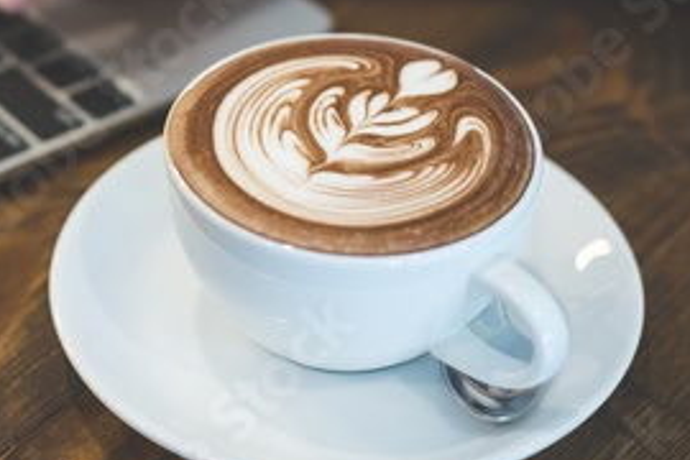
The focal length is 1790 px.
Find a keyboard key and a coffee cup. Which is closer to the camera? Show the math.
Keyboard key: pixel (29, 103), depth: about 58.2 cm
Coffee cup: pixel (364, 203), depth: about 43.8 cm
Comparison: 43.8 < 58.2
Closer: coffee cup
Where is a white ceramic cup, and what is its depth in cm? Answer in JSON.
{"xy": [379, 292], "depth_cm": 42.7}
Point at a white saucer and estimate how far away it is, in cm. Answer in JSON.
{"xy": [305, 407], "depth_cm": 45.4}
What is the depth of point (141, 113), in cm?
57.3
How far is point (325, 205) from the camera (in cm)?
43.9
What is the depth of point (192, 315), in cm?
48.4
